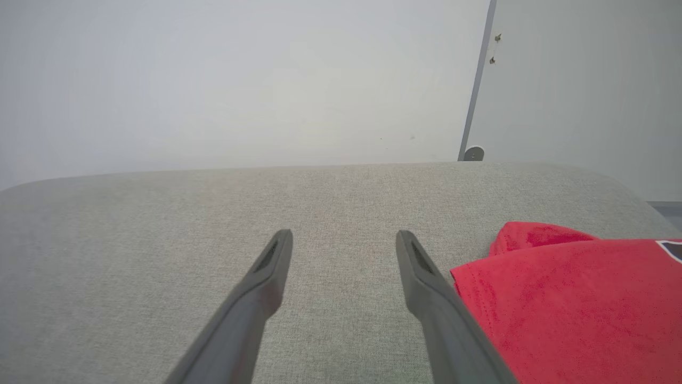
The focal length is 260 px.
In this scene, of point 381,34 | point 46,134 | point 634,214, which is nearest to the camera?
point 634,214

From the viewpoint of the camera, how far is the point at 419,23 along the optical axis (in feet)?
1.42

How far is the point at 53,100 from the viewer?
56.5 centimetres

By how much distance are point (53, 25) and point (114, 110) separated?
0.18m

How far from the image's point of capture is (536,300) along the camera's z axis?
16.6cm

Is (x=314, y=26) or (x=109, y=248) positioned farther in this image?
(x=314, y=26)

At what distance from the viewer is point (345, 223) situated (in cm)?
27.6

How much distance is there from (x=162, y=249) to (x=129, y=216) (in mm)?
100

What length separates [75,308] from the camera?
22.2 centimetres

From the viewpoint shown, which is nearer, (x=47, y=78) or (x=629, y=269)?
(x=629, y=269)

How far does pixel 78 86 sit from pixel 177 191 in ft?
1.46

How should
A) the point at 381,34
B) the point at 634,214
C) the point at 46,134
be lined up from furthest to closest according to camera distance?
the point at 46,134 → the point at 381,34 → the point at 634,214

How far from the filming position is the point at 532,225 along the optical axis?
21.2cm

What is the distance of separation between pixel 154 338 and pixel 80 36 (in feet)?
1.99

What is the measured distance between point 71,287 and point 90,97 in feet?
1.71

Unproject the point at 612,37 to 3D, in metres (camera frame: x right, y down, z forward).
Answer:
(0.455, -0.255, 0.414)

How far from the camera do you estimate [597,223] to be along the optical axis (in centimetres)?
26.4

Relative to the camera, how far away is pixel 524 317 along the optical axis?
0.534 ft

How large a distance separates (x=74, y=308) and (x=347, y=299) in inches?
9.55

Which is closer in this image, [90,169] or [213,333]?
[213,333]

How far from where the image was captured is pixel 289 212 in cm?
29.7

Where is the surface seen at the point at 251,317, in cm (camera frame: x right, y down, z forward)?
(-2.5, 3.5, 7.3)

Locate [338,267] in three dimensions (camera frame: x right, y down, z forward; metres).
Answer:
(-0.001, 0.069, 0.233)
